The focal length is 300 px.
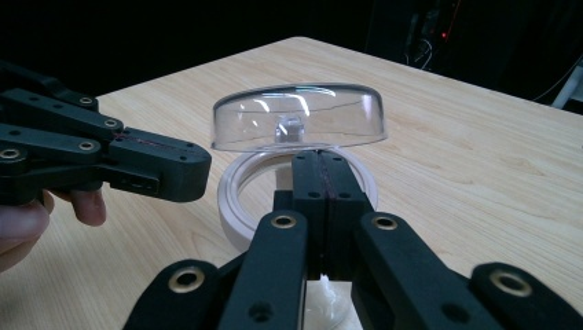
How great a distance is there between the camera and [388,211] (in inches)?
10.14

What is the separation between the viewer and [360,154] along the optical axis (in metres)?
0.321

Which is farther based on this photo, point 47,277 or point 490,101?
point 490,101

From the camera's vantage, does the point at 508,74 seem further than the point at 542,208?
Yes

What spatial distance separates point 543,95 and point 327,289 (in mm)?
1722

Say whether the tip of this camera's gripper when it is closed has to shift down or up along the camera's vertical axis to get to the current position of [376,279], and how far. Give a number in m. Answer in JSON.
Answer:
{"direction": "down", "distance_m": 0.017}

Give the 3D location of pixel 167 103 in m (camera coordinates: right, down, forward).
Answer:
(-0.173, -0.085, 0.417)

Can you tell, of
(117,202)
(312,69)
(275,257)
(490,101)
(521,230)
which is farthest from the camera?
(312,69)

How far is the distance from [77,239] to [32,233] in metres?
0.140

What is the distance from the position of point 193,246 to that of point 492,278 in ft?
0.698

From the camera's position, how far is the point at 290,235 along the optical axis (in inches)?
2.67

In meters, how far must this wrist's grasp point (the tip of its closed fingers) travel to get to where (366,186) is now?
0.038

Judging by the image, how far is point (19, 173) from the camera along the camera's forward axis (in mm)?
100

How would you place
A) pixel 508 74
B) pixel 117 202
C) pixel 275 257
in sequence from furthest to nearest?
pixel 508 74
pixel 117 202
pixel 275 257

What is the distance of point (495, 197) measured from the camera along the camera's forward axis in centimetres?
27.0

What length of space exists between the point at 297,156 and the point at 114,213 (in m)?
0.215

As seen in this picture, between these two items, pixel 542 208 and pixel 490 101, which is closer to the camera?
pixel 542 208

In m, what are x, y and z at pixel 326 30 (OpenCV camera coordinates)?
(0.172, -0.650, 1.447)

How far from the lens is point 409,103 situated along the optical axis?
16.20 inches

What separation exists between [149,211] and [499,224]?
0.297 m

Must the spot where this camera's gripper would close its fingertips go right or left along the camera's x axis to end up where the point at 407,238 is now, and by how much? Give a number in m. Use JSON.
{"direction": "right", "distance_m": 0.017}

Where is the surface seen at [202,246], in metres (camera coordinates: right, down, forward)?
(-0.068, 0.063, 0.231)

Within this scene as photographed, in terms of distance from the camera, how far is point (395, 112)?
1.292ft

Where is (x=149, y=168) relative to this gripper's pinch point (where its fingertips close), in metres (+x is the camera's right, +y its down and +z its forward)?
(-0.067, -0.005, 0.010)

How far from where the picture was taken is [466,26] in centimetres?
149.6

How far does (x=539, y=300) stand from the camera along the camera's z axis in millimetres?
51

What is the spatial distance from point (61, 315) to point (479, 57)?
1693 millimetres
